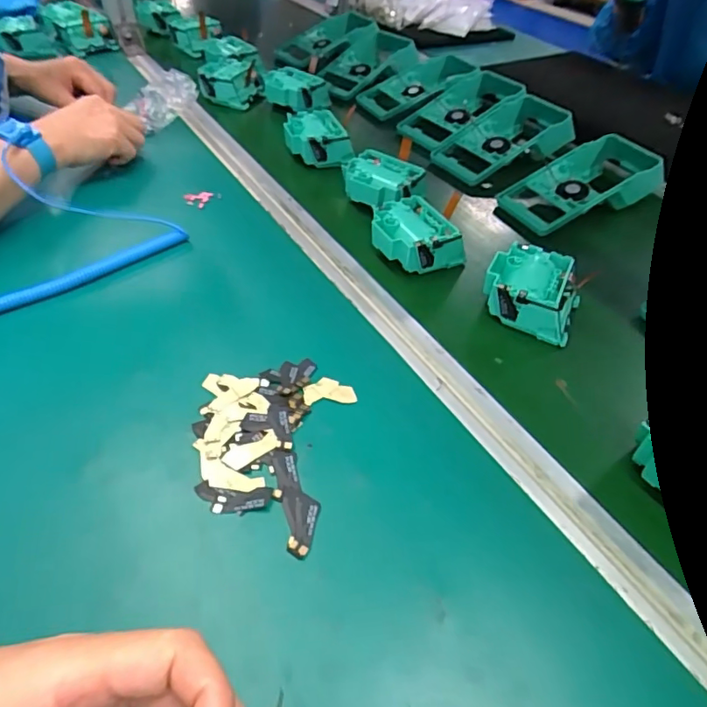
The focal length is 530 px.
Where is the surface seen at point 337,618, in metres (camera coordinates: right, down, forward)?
(-0.008, 0.138, 0.275)

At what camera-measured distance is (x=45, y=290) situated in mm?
440

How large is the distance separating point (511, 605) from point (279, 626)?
0.12 metres

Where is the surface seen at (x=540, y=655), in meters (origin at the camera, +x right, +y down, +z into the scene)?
(0.096, 0.156, 0.272)

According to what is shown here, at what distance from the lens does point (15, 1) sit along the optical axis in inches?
38.03

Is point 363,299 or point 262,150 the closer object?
point 363,299

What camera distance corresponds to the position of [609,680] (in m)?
0.27

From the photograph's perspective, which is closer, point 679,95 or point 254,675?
point 254,675

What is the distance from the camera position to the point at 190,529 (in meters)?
0.31

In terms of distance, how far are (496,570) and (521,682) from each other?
0.05m

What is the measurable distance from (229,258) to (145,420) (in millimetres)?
197

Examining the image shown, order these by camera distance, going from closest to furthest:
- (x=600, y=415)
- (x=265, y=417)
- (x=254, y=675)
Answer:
(x=254, y=675)
(x=265, y=417)
(x=600, y=415)

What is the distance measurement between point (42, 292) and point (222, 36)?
25.17 inches

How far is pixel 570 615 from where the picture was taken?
0.943 ft

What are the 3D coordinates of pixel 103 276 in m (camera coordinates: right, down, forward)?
(-0.221, -0.068, 0.466)

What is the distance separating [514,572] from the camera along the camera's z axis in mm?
299

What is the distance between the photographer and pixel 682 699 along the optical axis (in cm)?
26.2

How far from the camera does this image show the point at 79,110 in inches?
21.67

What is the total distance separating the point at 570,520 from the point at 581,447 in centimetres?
6.5

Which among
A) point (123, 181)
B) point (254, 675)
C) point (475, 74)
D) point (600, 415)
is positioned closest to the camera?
point (254, 675)

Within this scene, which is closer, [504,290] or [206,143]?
[504,290]

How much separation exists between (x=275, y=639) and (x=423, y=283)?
1.104ft

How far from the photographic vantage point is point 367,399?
0.39 metres
